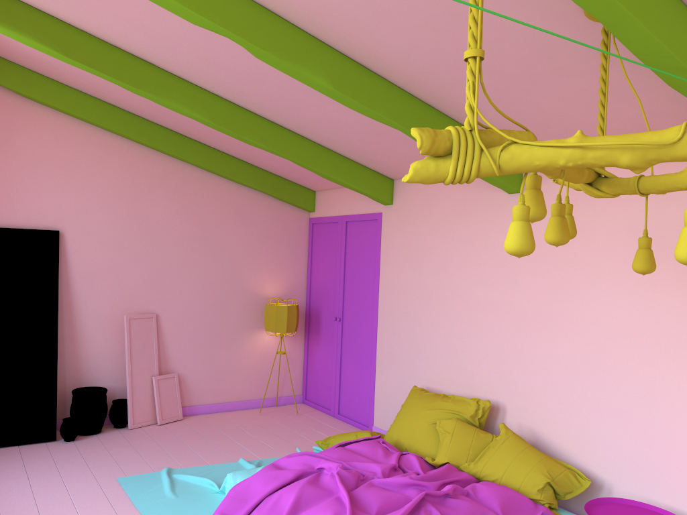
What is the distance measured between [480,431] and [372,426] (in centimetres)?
210

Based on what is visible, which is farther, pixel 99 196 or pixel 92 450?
pixel 99 196

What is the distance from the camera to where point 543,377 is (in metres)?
4.92

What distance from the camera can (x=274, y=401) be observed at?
8010 mm

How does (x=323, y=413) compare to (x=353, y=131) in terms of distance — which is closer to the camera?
(x=353, y=131)

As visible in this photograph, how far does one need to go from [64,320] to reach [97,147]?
197 centimetres

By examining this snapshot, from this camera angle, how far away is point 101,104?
662 cm

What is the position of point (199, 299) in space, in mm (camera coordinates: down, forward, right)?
(438, 7433, -1798)

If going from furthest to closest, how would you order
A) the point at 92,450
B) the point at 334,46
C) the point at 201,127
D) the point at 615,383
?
the point at 201,127 > the point at 92,450 > the point at 615,383 > the point at 334,46

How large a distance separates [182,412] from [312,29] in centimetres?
512

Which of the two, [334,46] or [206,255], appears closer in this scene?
[334,46]

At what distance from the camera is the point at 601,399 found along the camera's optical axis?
4477 millimetres

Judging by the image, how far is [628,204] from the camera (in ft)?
14.2

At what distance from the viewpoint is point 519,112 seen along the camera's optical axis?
430cm

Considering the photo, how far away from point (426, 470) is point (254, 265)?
12.8 ft

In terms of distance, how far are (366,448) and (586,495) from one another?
1763 millimetres

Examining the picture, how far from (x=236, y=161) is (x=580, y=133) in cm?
608

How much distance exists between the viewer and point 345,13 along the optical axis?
3624 millimetres

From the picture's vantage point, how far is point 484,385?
5466mm

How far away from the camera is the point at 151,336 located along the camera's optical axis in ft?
23.1

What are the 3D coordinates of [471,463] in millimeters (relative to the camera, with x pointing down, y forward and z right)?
(1580, 4713, 1018)

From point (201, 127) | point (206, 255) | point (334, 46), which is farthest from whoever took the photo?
point (206, 255)

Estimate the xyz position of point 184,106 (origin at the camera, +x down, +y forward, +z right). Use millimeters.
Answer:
(-1430, 5381, -1435)
